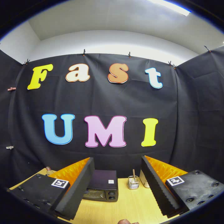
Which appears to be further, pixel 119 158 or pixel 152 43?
pixel 152 43

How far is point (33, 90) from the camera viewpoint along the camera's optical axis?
0.836 m

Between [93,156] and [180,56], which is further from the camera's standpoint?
[180,56]

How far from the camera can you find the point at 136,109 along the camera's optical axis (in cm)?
91.4

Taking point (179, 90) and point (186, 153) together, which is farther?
point (179, 90)

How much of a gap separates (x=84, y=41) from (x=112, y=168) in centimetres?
177.4

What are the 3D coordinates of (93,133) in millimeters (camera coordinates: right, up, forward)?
(-162, -211, 857)

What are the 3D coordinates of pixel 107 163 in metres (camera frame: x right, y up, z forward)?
(-0.050, -0.556, 0.828)

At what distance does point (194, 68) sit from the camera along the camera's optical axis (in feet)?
2.332

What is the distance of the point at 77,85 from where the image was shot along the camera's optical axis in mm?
889

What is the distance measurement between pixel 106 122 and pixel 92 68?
0.631 m

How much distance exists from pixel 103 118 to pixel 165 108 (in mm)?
638

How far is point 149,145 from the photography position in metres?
0.885

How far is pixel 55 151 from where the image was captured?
79.4cm

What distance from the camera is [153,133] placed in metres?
0.903

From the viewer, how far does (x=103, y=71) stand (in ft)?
3.048

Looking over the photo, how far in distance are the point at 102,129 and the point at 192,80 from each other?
3.737ft
